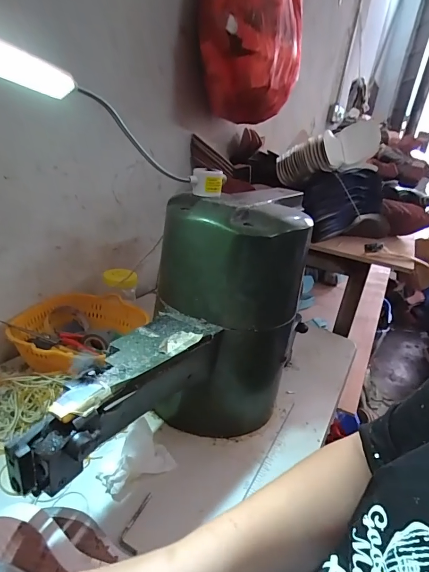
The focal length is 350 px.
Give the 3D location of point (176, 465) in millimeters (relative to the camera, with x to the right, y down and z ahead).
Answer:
(-51, 240, 458)

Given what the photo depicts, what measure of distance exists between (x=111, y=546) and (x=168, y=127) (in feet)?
2.760

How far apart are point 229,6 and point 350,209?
1.588 ft

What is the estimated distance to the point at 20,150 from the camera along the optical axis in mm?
534

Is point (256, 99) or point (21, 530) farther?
point (256, 99)

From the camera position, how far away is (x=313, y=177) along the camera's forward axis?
2.791ft

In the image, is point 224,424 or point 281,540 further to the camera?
point 224,424

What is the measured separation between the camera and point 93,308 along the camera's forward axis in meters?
0.696

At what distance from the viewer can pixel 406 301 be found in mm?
2478

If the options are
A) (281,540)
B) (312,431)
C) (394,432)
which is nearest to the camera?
(281,540)

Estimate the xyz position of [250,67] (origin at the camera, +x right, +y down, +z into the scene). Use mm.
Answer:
(72, -439, 743)

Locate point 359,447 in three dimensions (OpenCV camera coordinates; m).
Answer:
(0.147, 0.165, 0.354)

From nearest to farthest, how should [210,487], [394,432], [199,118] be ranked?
[394,432] → [210,487] → [199,118]

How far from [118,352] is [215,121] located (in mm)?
911

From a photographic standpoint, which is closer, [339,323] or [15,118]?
[15,118]

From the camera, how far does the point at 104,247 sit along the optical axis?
2.518 feet

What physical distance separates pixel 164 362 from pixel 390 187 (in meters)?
1.507

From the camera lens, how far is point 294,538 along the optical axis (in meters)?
0.278

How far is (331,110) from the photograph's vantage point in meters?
2.001

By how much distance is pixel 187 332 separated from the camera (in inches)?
16.85

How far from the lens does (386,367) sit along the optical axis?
2049mm

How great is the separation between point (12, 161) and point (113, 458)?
0.451 meters

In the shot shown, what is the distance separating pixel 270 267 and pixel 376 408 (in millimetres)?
1537
